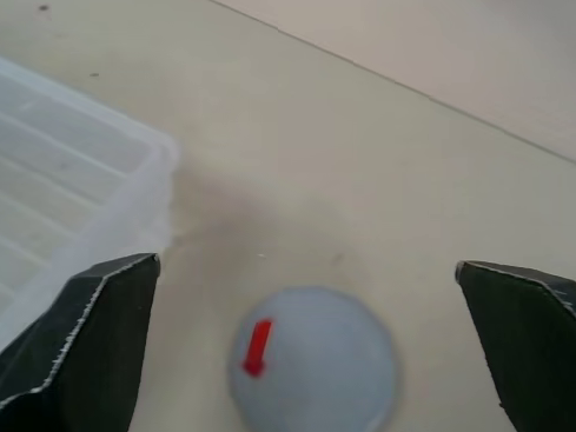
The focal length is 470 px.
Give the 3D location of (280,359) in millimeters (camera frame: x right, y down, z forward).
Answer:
(-4, 81, 259)

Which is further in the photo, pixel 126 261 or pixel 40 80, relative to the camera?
pixel 40 80

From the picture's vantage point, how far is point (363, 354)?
0.863ft

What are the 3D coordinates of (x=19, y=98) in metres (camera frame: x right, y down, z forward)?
(-0.163, -0.072, 0.276)

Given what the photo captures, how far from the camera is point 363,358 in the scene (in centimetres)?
26.1

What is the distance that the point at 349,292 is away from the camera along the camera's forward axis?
0.944 feet

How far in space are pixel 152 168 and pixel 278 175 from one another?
0.115 metres

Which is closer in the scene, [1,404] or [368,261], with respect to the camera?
[1,404]

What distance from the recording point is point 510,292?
8.3cm

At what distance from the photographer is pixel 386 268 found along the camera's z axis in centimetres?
30.0

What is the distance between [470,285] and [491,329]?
0.039 feet

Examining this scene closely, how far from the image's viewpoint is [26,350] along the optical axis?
0.196ft

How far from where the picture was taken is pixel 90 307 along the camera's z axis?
66mm

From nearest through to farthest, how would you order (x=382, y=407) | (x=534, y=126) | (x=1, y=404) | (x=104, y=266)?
(x=1, y=404), (x=104, y=266), (x=382, y=407), (x=534, y=126)

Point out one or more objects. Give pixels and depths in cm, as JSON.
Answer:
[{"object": "lid", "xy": [313, 370], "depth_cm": 25.7}]

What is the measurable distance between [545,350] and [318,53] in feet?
1.283

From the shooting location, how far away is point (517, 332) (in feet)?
0.262

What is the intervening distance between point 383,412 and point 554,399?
188 mm
